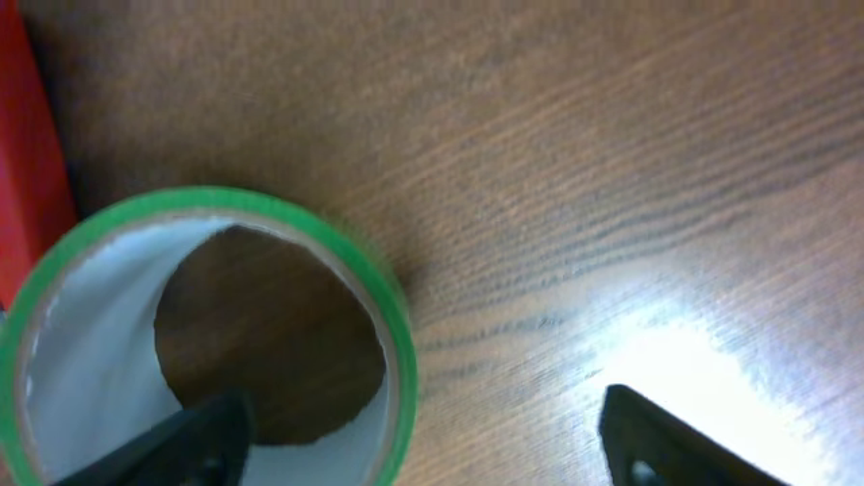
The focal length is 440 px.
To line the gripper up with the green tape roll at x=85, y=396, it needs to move 8 centimetres left.
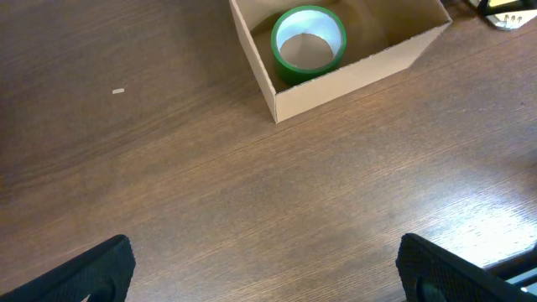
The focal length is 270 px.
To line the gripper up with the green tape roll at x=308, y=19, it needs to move 5 centimetres right.
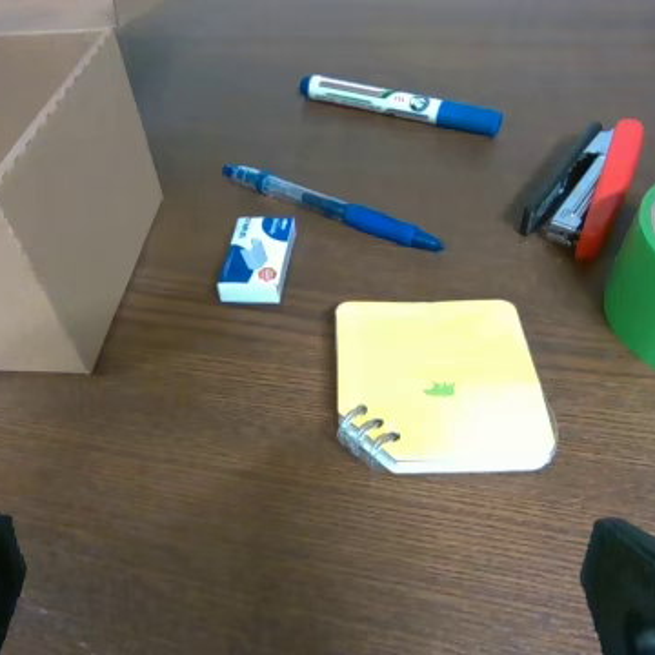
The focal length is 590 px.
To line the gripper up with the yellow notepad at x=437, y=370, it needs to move 5 centimetres right.
